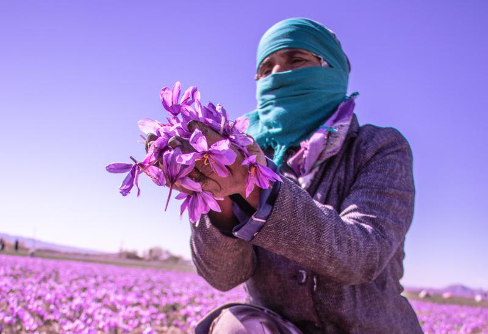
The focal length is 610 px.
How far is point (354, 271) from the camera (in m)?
1.104
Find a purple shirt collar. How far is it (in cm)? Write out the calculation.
Location: (323, 141)
Edges: (296, 174), (355, 95)
Size in the image = sqrt((355 - 296)^2 + (174 - 95)^2) = 99 px
Actual size ≈ 22.1 cm
Depth = focal length * actual size / size in the image = 610 * 22.1 / 99 = 136.2 cm
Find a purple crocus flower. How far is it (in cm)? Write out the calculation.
Location: (174, 169)
Edges: (165, 210), (175, 148)
Size in the image = sqrt((175 - 165)^2 + (210 - 148)^2) = 63 px
Actual size ≈ 8.3 cm
Depth = focal length * actual size / size in the image = 610 * 8.3 / 63 = 80.4 cm
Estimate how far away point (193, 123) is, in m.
0.844
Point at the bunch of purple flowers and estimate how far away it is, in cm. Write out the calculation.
Location: (188, 160)
Edges: (108, 165), (279, 176)
Size in the image = sqrt((279 - 108)^2 + (176 - 165)^2) = 171 px
Actual size ≈ 23.8 cm
Depth = focal length * actual size / size in the image = 610 * 23.8 / 171 = 84.9 cm
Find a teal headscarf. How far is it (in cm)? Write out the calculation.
Location: (297, 87)
Edges: (273, 159), (319, 24)
Size in the image = sqrt((319 - 273)^2 + (159 - 24)^2) = 143 px
Actual size ≈ 34.0 cm
Depth = focal length * actual size / size in the image = 610 * 34.0 / 143 = 145.0 cm
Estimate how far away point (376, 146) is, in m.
1.336
